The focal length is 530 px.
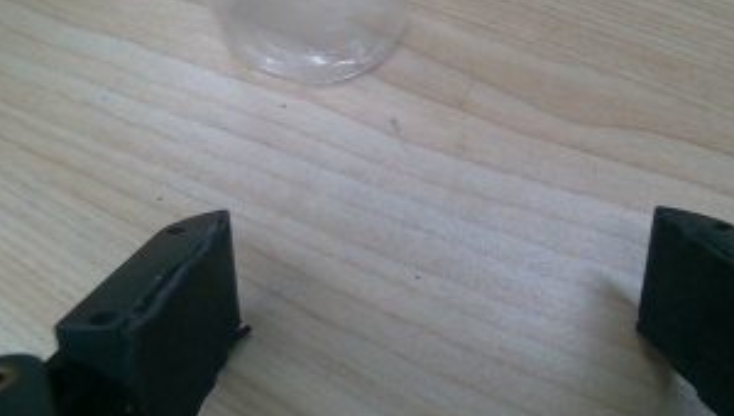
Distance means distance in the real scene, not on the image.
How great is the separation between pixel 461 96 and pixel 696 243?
0.221ft

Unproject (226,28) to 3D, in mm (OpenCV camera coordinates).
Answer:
(-35, -45, 133)

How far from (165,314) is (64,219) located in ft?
0.22

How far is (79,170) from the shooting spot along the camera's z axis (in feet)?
0.40

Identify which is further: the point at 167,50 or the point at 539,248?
the point at 167,50

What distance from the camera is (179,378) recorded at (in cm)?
6.8

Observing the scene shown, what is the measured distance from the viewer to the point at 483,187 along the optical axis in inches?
4.52

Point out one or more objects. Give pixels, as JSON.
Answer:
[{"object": "clear cup", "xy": [311, 11]}]

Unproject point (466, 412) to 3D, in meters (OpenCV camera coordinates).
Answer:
(0.017, 0.036, 0.093)

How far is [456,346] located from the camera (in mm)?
99

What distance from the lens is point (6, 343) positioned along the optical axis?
0.10 metres

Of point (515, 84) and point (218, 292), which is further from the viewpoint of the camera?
point (515, 84)

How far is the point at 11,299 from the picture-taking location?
0.354 ft

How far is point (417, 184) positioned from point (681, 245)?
0.05m

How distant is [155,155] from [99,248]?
0.02 m

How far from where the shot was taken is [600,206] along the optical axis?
111 millimetres

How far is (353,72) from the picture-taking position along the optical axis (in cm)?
13.2
